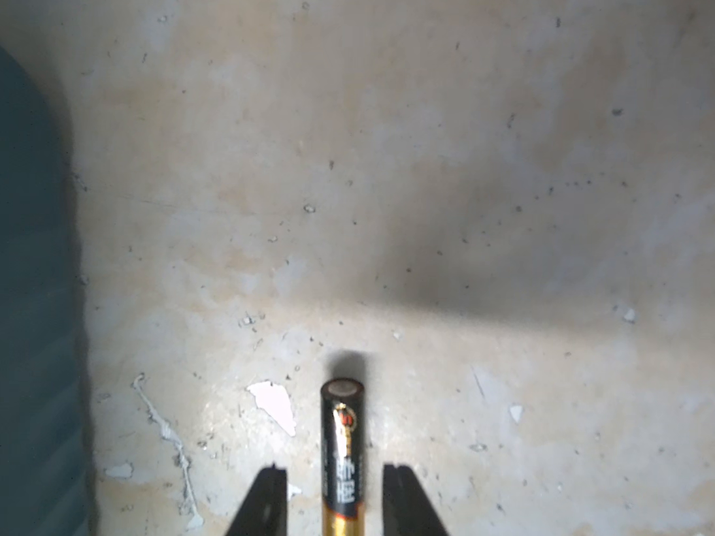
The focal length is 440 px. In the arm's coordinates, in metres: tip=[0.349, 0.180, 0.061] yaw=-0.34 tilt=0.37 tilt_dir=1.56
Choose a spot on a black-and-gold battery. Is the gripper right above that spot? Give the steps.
Black-and-gold battery: pixel (344, 435)
Where the gripper would land: (345, 411)
Gap right in the image: about 0.000 m
Gap up in the image: about -0.008 m
Image right, in the arm's axes = (cos(yaw), sin(yaw)) = (cos(-0.34), sin(-0.34)) = (0.943, -0.333)
Image up, in the arm's axes = (-sin(yaw), cos(yaw)) = (0.333, 0.943)
Move = gap right * image right + gap up * image up = 0.000 * (0.943, -0.333) + (-0.008) * (0.333, 0.943) = (-0.003, -0.008) m
Target = tip + move = (0.349, 0.180) + (-0.003, -0.008) = (0.346, 0.172) m
Length of the move = sqrt((-0.003)^2 + (-0.008)^2) = 0.009 m
Lined up (within 0.02 m)? 0.009 < 0.02, so yes
